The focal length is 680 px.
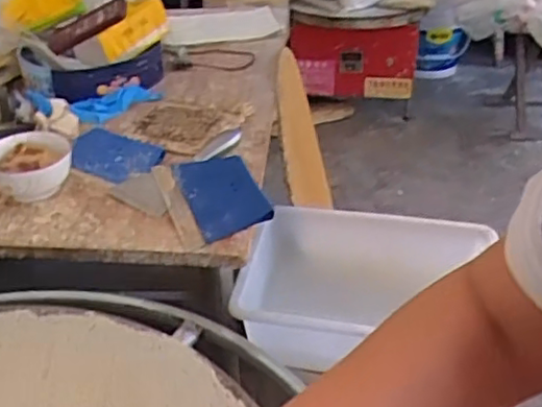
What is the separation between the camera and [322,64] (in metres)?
2.153

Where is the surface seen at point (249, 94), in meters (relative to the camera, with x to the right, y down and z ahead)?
(-0.039, -0.193, 1.209)

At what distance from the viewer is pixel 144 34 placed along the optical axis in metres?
1.234

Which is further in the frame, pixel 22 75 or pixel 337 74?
pixel 337 74

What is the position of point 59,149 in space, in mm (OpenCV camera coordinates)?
(-303, -77, 957)

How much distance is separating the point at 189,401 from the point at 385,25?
1.658 meters

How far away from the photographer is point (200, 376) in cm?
61.0

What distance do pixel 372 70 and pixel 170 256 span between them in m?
1.522

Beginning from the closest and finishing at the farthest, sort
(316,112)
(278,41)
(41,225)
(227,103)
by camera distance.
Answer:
(41,225)
(227,103)
(278,41)
(316,112)

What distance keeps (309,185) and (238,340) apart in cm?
129.0

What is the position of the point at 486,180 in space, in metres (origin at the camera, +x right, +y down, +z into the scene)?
(0.587, -0.064, 1.929)

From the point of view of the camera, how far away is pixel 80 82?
115.4cm

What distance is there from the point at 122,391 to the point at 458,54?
213.6 cm

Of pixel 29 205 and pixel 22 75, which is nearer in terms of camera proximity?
pixel 29 205

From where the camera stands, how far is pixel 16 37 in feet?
4.032

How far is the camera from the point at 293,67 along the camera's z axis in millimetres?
1650

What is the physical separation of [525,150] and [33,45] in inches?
54.43

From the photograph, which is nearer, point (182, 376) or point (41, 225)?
point (182, 376)

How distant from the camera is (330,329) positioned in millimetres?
889

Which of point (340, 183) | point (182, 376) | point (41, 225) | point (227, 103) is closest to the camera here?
point (182, 376)

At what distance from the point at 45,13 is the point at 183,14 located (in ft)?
1.070

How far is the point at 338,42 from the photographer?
206.4 cm

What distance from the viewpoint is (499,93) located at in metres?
2.448
